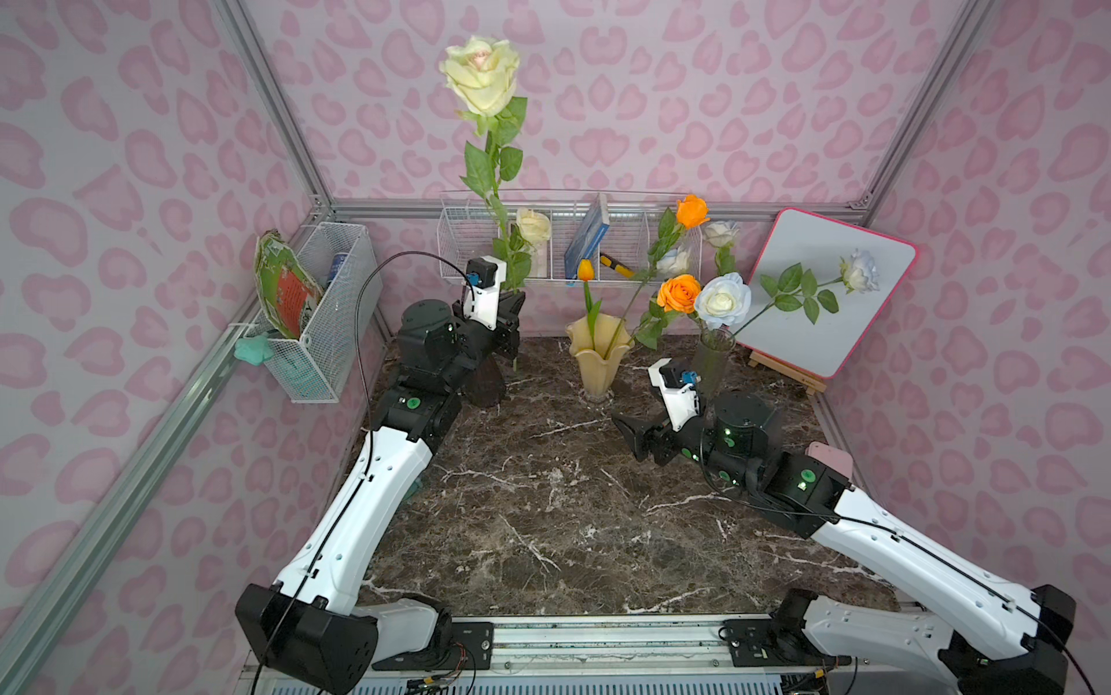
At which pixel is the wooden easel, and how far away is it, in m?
(812, 384), 1.073 m
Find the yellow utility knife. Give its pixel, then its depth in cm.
(609, 260), 99.7 cm
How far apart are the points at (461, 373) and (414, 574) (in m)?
0.50
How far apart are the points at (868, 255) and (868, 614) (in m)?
0.57
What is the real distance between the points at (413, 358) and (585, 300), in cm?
50.2
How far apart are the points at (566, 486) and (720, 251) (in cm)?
59.8
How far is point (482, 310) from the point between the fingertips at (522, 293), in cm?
10.6
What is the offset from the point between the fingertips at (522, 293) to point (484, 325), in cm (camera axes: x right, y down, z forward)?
-4.2, 5.8, -8.1
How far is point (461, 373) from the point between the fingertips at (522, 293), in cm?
18.0
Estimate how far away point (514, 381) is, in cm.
113.4
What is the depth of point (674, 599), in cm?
80.0
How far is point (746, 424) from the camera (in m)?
0.47
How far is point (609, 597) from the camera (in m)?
0.80
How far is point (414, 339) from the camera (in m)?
0.48
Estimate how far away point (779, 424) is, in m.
0.47
